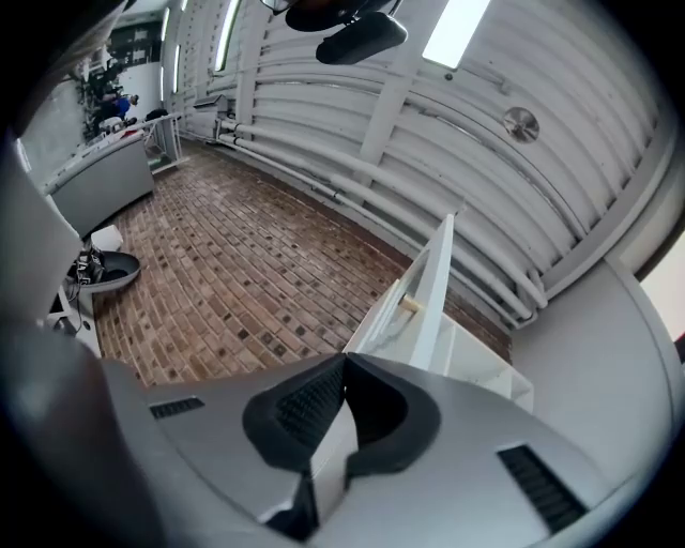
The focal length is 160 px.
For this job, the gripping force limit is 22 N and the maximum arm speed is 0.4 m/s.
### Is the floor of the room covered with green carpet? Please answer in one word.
No

### Give me the range from the camera to point (x=475, y=280). A rough figure will do.
100 cm

### I'm wondering how far point (x=458, y=240) is from the point at (x=409, y=304). A rough figure will do.
109 cm

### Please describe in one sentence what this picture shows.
A wide-angle view over a grey gripper with dark jaws shows a room with a brown brick-patterned floor, white ribbed walls with pipes, white furniture in the foreground, and a grey desk-like structure farther back.

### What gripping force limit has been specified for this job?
22 N

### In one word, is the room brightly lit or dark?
Bright

